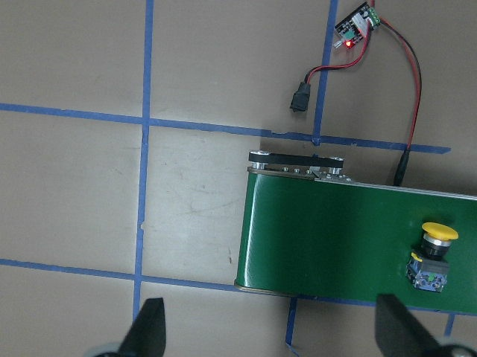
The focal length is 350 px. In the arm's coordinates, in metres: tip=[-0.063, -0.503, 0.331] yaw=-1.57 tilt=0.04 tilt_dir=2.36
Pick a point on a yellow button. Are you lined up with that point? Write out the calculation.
Yellow button: pixel (441, 232)
Going straight down, the gripper lands at: (258, 195)
Gap right in the image ≈ 0.214 m
Gap up in the image ≈ -0.045 m
Image right, in the arm's axes = (cos(yaw), sin(yaw)) = (cos(-1.57), sin(-1.57)) = (0.001, -1.000)
Image up, in the arm's axes = (-sin(yaw), cos(yaw)) = (1.000, 0.001)
Move = gap right × image right + gap up × image up = 0.214 × (0.001, -1.000) + (-0.045) × (1.000, 0.001) = (-0.045, -0.214) m
Target = tip + move = (-0.063, -0.503) + (-0.045, -0.214) = (-0.108, -0.717) m
Distance to move = √((-0.045)² + (-0.214)²) = 0.219 m
Lined up (within 0.02 m)? 0.219 ≥ 0.02, so no
